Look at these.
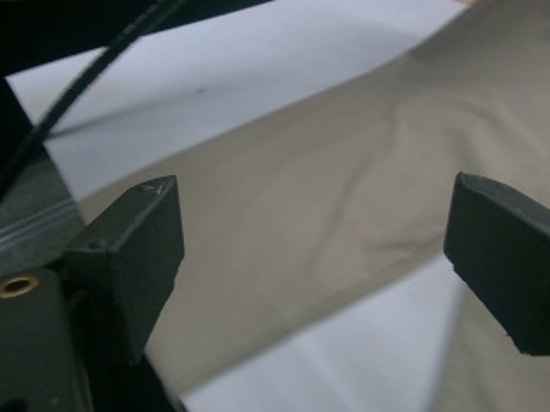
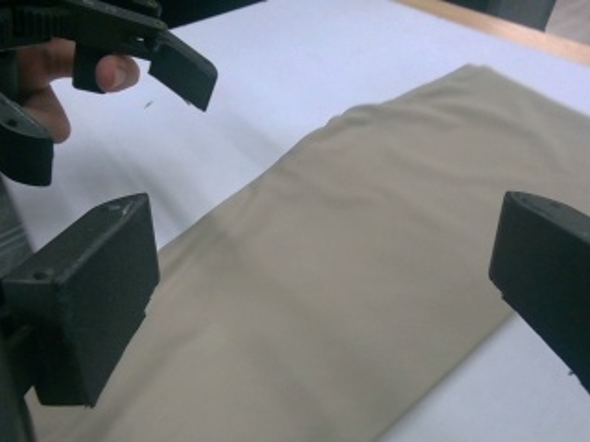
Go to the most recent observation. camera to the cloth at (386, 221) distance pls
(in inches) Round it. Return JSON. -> {"estimate_in": 10}
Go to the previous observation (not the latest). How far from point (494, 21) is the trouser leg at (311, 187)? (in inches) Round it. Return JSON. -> {"estimate_in": 14}
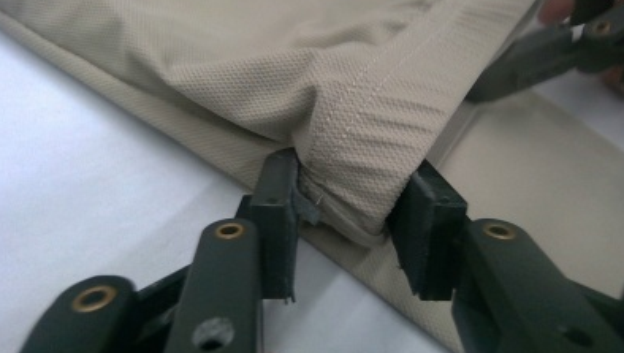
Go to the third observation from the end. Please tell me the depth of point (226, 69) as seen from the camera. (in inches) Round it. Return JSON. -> {"estimate_in": 14}
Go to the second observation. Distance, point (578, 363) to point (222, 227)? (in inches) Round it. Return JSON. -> {"estimate_in": 8}
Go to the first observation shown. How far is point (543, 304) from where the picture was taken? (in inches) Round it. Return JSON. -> {"estimate_in": 3}
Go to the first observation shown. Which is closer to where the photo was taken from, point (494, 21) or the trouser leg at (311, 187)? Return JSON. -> {"estimate": "trouser leg at (311, 187)"}
